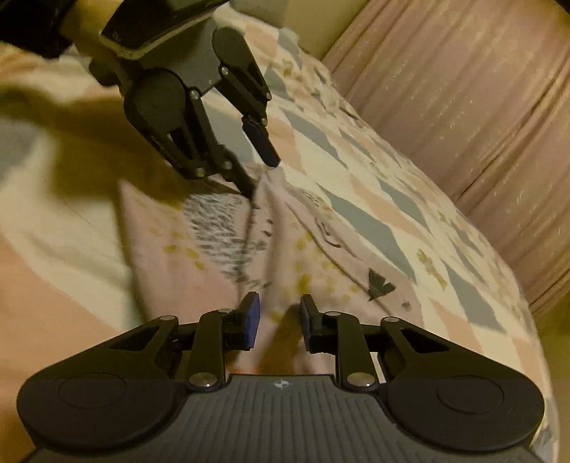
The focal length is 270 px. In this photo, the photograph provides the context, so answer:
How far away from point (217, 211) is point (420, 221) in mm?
516

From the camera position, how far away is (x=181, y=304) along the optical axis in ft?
0.457

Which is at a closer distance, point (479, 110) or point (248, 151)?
point (248, 151)

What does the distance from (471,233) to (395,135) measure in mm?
1022

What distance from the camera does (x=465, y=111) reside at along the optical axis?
51.72 inches

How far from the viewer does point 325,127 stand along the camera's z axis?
2.187 ft

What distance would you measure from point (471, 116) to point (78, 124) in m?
1.955

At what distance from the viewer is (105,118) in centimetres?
20.8

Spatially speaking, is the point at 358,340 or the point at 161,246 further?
the point at 161,246

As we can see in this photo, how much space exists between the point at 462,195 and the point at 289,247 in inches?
69.41

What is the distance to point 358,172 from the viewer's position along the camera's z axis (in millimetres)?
555

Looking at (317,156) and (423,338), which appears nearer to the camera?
(423,338)

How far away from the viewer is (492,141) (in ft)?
4.125

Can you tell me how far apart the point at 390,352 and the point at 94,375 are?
0.277ft

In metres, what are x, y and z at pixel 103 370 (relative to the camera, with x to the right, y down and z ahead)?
(-0.046, 0.033, 0.050)

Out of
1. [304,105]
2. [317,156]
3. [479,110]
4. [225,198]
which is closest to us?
[225,198]

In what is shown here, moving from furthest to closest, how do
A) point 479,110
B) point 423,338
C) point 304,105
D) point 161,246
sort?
1. point 479,110
2. point 304,105
3. point 161,246
4. point 423,338

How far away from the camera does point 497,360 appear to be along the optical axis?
0.321 m

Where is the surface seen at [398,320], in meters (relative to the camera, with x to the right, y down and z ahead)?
(0.041, 0.028, 0.088)

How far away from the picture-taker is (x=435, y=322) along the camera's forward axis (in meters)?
0.300

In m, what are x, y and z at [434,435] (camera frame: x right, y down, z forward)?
(0.029, 0.037, 0.036)

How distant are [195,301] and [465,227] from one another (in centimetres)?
113.8

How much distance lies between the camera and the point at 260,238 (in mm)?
200
